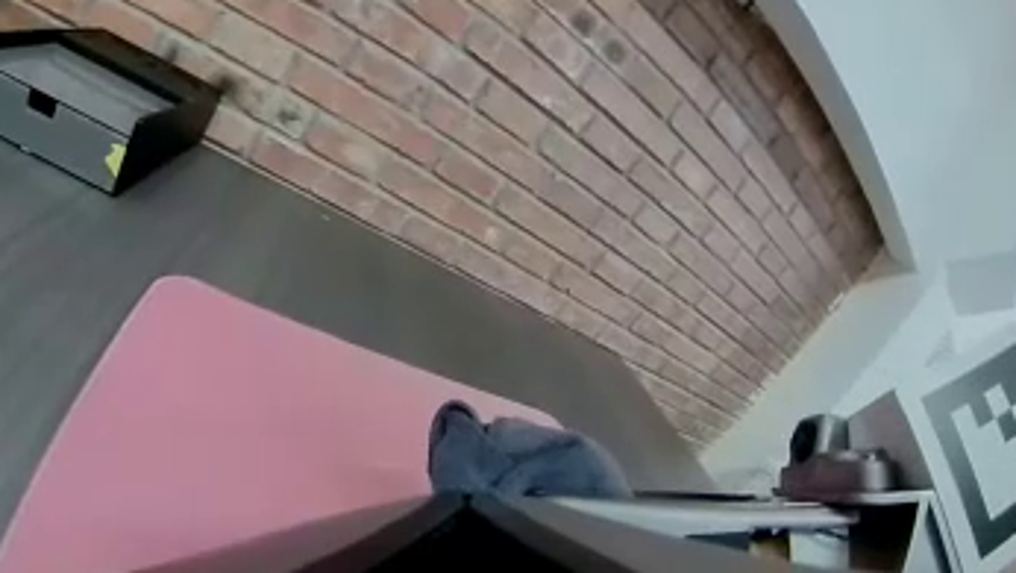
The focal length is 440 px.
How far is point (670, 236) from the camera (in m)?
0.818
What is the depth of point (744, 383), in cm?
112.3
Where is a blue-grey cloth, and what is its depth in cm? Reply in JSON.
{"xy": [509, 456], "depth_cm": 15.6}
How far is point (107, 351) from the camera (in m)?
0.227
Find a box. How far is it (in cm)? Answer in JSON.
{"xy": [86, 101], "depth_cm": 32.0}
